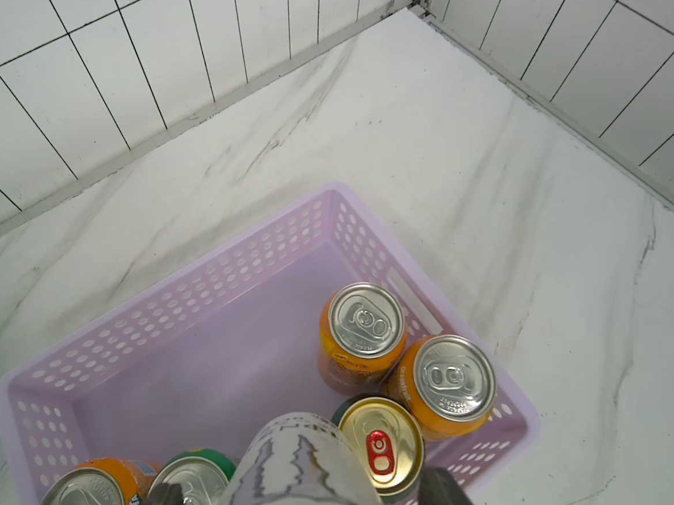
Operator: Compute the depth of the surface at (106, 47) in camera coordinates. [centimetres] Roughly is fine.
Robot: 38
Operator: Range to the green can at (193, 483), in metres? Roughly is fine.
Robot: 0.21
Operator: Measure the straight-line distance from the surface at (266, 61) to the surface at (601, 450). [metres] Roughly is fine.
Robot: 0.54
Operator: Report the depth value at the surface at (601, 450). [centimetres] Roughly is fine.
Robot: 36
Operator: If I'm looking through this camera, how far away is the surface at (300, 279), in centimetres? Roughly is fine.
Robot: 40
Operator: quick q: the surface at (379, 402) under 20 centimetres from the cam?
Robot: no
